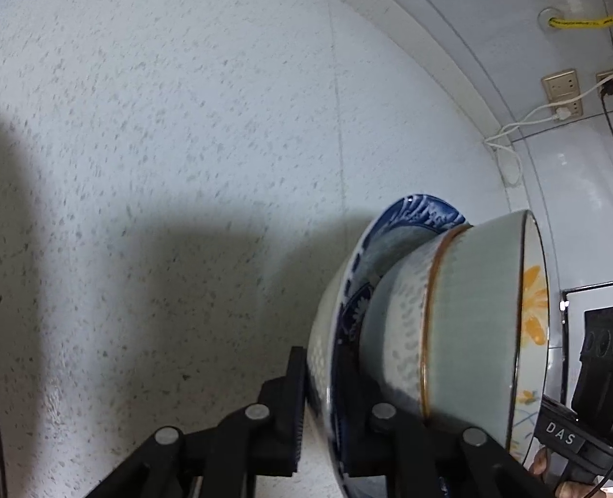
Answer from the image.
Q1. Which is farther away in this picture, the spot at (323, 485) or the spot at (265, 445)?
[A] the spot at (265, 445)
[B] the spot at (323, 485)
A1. [B] the spot at (323, 485)

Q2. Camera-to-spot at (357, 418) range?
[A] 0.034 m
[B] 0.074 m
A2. [B] 0.074 m

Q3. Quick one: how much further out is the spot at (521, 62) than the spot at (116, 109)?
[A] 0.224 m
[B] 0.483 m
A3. [A] 0.224 m

